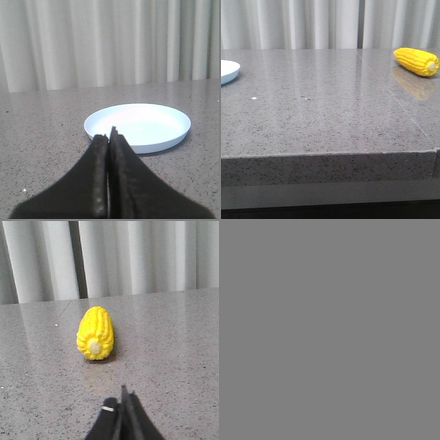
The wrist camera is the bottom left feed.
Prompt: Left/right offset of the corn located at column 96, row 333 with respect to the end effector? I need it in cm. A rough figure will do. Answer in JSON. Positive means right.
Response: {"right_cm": -3}

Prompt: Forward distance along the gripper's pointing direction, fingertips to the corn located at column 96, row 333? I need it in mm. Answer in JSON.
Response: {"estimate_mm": 283}

